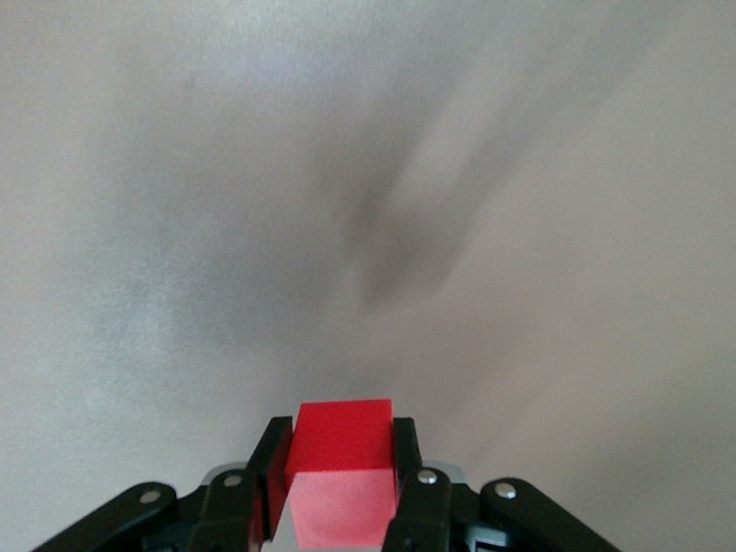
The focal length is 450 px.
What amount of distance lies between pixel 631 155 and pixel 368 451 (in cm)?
18.6

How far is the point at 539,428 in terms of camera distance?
293 millimetres

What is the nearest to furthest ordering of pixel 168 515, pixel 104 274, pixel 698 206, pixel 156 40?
pixel 168 515 < pixel 156 40 < pixel 104 274 < pixel 698 206

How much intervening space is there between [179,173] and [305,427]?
0.388ft

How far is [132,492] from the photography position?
10.8 centimetres

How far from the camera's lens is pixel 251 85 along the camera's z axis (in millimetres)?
178

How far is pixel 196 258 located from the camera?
207 mm

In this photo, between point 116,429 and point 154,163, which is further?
point 116,429

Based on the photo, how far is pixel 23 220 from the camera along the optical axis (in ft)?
0.62

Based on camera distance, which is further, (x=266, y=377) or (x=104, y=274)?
(x=266, y=377)

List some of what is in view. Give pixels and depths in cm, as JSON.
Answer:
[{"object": "red cube", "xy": [342, 461], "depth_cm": 14.1}]

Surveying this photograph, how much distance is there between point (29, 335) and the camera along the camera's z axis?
0.21 m

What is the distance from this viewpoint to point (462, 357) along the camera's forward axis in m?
0.26

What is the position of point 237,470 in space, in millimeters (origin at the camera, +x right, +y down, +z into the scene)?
(-36, 52, 118)

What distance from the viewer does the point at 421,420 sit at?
274 millimetres

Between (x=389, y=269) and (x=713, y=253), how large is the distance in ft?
0.61

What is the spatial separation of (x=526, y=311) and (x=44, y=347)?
24.9 cm

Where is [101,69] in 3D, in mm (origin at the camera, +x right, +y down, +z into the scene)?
(-103, -80, 168)
